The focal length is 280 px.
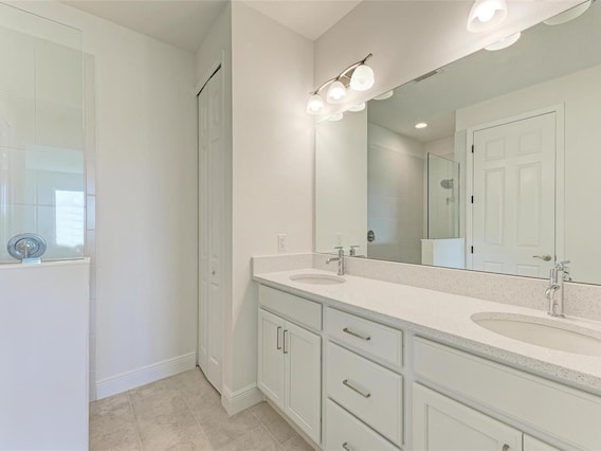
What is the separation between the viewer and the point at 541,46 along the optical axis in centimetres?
111

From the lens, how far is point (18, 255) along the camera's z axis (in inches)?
55.2

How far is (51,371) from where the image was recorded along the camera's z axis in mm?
1322

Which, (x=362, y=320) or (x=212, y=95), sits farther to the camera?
(x=212, y=95)

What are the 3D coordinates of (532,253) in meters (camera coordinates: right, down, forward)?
(0.96, 0.12, 1.12)

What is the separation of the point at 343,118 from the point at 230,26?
936mm

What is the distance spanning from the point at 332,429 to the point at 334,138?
1.80m

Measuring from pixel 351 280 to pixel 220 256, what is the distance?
0.92 metres

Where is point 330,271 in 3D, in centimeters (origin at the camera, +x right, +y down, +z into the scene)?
(22, 33, 198)

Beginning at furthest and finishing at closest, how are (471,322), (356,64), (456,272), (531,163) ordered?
(356,64) > (456,272) > (531,163) > (471,322)

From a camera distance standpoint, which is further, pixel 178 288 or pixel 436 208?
pixel 178 288

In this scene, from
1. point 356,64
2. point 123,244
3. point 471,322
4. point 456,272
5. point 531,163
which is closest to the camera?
point 471,322

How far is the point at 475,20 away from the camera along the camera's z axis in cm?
120

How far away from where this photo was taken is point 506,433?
2.45ft

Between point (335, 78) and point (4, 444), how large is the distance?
2555 millimetres

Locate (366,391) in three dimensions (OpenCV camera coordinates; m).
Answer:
(0.27, 0.68, 1.13)

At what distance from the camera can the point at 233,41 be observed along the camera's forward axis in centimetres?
176

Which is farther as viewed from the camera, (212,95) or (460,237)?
(212,95)

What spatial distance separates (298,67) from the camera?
2.09 meters

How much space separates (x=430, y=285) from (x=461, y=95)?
98cm

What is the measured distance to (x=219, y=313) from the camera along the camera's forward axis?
200 cm

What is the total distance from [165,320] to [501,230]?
7.64ft

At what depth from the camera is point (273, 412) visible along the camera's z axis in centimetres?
177
